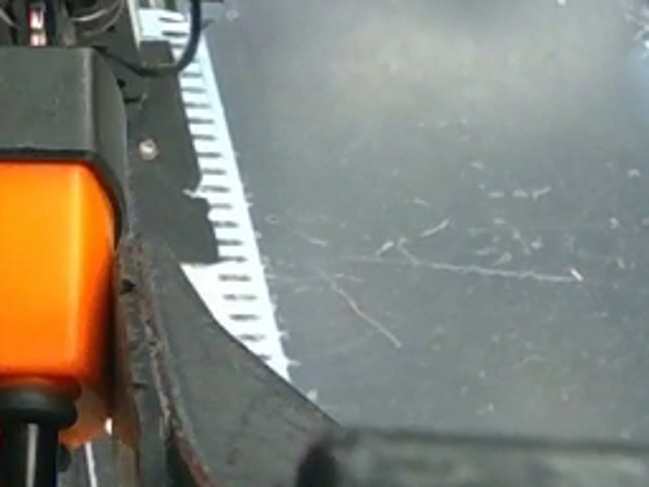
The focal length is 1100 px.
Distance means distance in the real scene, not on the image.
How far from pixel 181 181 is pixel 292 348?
0.106 m

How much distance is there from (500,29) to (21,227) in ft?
2.249

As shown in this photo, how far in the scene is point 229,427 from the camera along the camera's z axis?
3.31 inches

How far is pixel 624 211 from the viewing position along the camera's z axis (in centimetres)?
73.2

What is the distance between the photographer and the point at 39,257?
121 millimetres

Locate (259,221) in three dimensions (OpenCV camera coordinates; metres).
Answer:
(-0.036, -0.012, 0.608)

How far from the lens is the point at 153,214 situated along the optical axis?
578 mm

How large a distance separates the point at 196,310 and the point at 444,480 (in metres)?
0.076

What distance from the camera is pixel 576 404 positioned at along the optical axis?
0.638m

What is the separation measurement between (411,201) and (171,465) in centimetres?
59.1

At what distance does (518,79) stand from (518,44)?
0.112 feet

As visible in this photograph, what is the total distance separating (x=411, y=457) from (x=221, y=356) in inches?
2.52

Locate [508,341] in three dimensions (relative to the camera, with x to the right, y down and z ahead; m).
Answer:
(0.093, 0.051, 0.640)

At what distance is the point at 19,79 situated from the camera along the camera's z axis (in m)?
0.127

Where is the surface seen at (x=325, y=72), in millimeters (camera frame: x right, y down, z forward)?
(-1, -105, 686)

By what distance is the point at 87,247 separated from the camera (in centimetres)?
12.4

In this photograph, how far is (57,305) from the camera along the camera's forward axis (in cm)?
12.0

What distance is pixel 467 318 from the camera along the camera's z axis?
2.088ft
